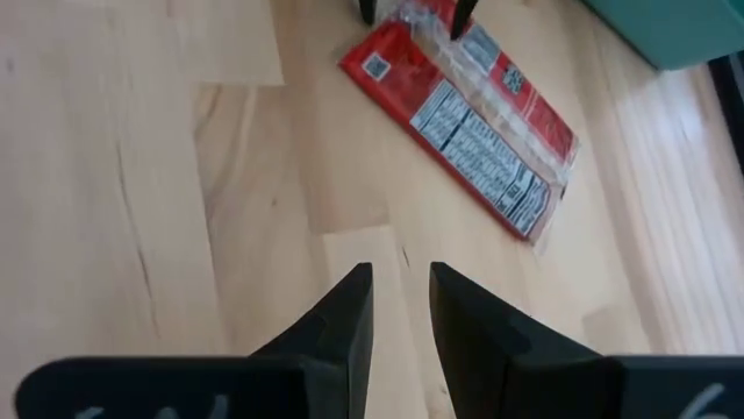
Moving forward 9.8 cm along where it's aimed, does the hand stay short of the barcode @ (x=376, y=65)?
A) No
B) Yes
=> B) Yes
Is the gripper lined up with the barcode @ (x=376, y=65) to within 3 cm?
A) Yes
B) No
=> B) No
